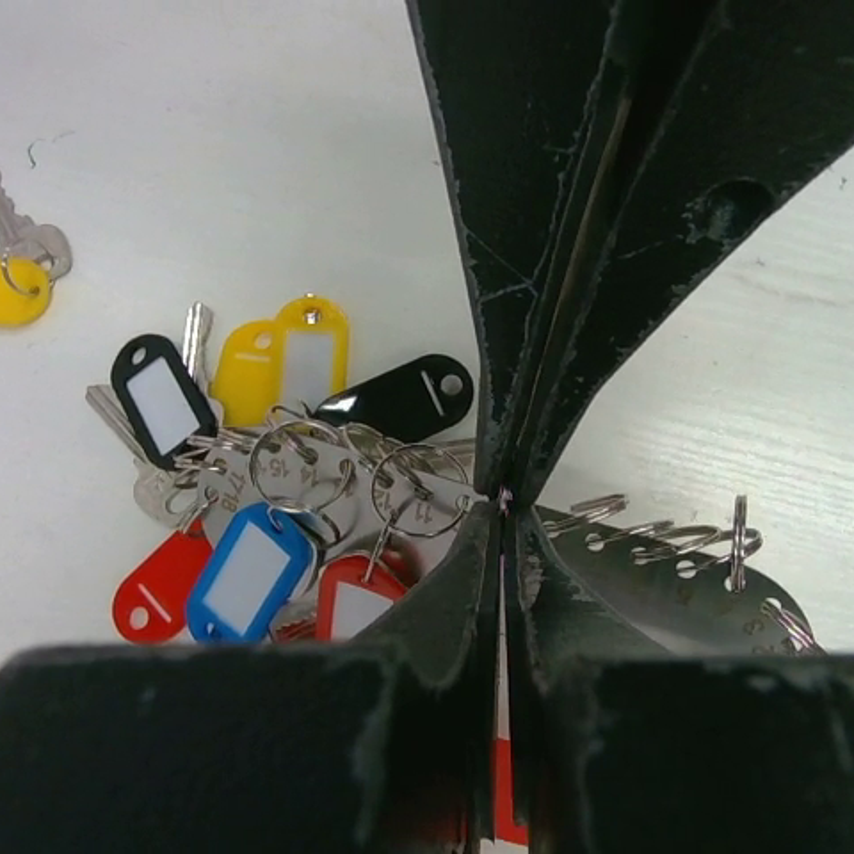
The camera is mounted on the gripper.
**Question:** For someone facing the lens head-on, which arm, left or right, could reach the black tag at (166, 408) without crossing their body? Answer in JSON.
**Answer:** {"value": "right"}

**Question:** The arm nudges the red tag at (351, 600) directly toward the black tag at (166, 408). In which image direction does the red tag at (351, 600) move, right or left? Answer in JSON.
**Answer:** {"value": "left"}

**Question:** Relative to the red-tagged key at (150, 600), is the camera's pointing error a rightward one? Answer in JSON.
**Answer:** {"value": "yes"}

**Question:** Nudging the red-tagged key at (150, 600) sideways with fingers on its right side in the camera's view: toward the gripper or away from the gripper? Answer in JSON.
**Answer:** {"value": "away from the gripper"}

